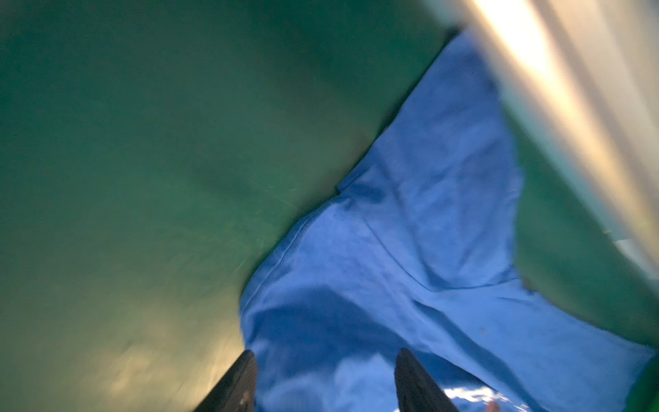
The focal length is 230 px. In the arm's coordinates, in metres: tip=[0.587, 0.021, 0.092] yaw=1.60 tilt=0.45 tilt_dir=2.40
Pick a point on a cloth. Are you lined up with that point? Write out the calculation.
Cloth: at (392, 272)
Where the gripper would land: (290, 278)
Error right in the picture ≈ 0.084 m
Error up in the picture ≈ -0.006 m (measured parallel to the ground, though from here the point appears above the landing spot)
Picture right, in the arm's axes = (cos(yaw), sin(yaw)) = (cos(1.60), sin(1.60)) = (-0.029, 1.000)
Picture up, in the arm's axes = (-sin(yaw), cos(yaw)) = (-1.000, -0.029)
Move = error right × picture right + error up × picture up = 0.084 × (-0.029, 1.000) + (-0.006) × (-1.000, -0.029) = (0.004, 0.084) m
Target = tip + move = (0.587, 0.021) + (0.004, 0.084) = (0.591, 0.105) m
Length of the move = √(0.004² + 0.084²) = 0.084 m
Lined up (within 0.02 m)? 0.084 ≥ 0.02, so no
